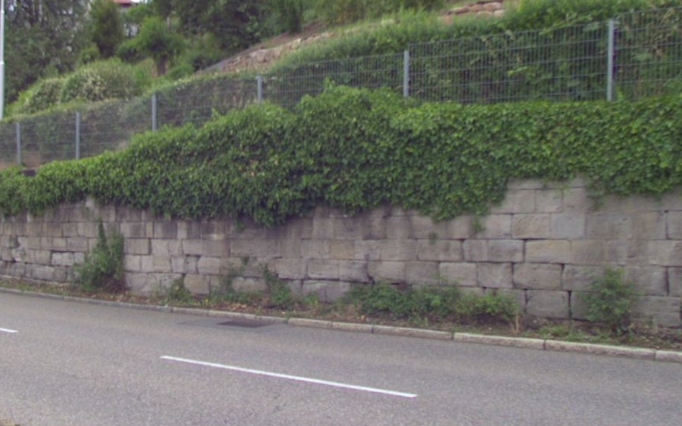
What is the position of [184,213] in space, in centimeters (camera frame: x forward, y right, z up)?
(1296, -266, 0)

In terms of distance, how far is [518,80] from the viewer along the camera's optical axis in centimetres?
1087

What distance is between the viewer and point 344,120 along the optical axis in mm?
10925

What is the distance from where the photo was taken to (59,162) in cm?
1630

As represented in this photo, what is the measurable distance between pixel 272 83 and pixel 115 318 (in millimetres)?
4585

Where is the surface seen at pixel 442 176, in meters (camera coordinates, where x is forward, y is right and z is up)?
(10.57, 1.27, 0.46)

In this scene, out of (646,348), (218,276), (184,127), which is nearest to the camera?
(646,348)

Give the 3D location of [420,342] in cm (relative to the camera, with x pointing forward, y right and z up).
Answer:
(1002, 94, -156)

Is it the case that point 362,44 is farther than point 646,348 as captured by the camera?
Yes

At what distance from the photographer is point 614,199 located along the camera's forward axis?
9.72m

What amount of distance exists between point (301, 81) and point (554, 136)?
4.11 m

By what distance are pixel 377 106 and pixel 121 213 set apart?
5872mm

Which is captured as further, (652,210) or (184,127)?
(184,127)

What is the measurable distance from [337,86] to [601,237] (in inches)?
162

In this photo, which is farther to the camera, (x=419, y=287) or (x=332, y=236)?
(x=332, y=236)

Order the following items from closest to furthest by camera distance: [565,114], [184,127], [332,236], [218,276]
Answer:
[565,114]
[332,236]
[218,276]
[184,127]

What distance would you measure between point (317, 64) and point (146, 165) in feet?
11.5

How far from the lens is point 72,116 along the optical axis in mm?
16038

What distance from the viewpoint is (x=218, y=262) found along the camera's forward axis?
12.8 metres

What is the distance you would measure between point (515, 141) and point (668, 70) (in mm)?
1809

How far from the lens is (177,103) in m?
14.0

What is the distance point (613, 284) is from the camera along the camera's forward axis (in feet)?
31.4

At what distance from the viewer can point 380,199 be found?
11009 mm
